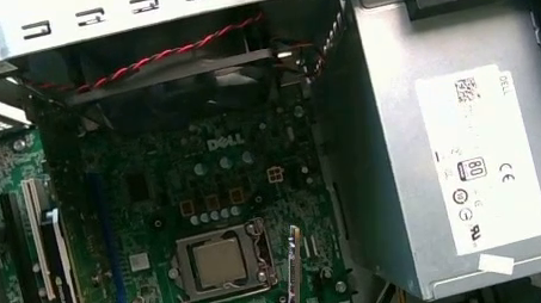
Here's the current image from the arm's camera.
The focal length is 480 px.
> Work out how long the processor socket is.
2.7 in.
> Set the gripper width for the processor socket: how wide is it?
1.9 in.
